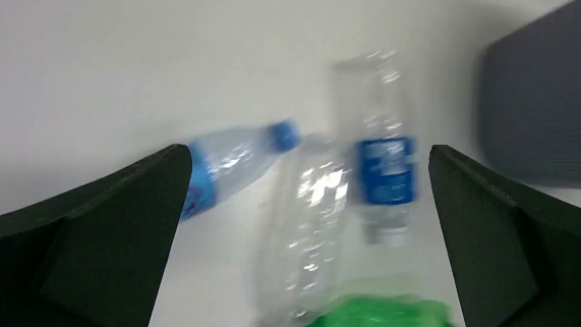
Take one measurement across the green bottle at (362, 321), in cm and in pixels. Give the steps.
Actual size: about 14.0 cm
Edge pixels: (312, 321), (449, 321)
Size in the image = 449 - 312 = 137 px
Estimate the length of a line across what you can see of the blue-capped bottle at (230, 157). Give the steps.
Actual size: about 6.4 cm
Edge pixels: (216, 131), (246, 186)
Size in the image = sqrt((246 - 216)^2 + (186 - 131)^2) = 63 px
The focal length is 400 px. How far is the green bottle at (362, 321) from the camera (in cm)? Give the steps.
Depth = focal length * actual size / size in the image = 400 * 14.0 / 137 = 40.9 cm
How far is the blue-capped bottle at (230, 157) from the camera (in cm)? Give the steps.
Depth = focal length * actual size / size in the image = 400 * 6.4 / 63 = 40.6 cm
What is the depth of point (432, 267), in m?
0.468
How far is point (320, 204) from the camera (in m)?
0.432
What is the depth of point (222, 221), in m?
0.393
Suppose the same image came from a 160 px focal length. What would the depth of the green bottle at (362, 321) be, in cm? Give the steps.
Depth = focal length * actual size / size in the image = 160 * 14.0 / 137 = 16.4 cm
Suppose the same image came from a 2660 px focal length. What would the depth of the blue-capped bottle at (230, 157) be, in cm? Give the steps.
Depth = focal length * actual size / size in the image = 2660 * 6.4 / 63 = 270.2 cm
